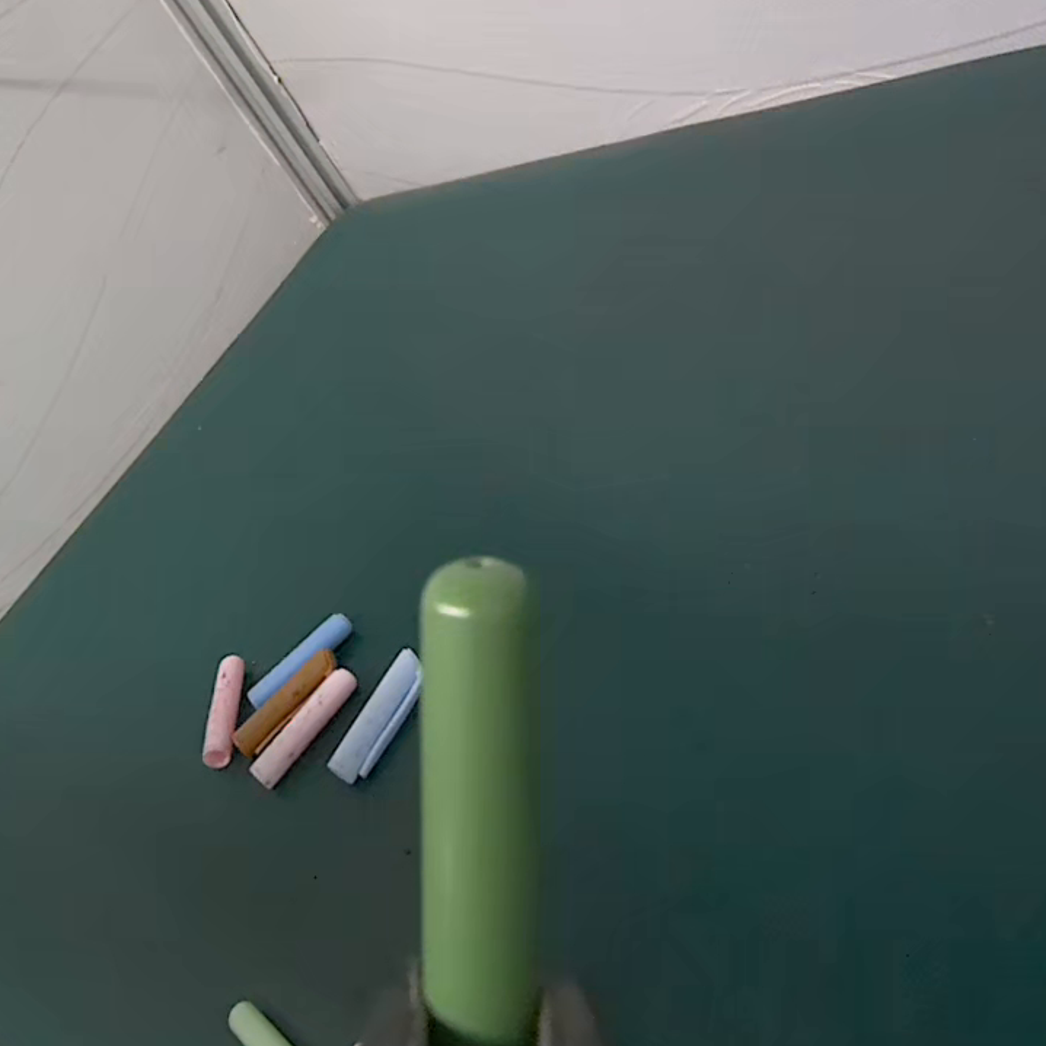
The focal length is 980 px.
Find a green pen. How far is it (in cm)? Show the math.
Location: (480, 803)
Edge pixels: (421, 970), (536, 969)
Span in the image = √((536 − 421)² + (970 − 969)²) = 115 px
Physical span ≈ 1.0 cm
Depth = focal length × physical span ÷ span in the image = 980 × 1.0 ÷ 115 = 8.5 cm
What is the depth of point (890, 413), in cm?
38.9
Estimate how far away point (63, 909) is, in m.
0.47
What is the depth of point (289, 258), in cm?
93.6
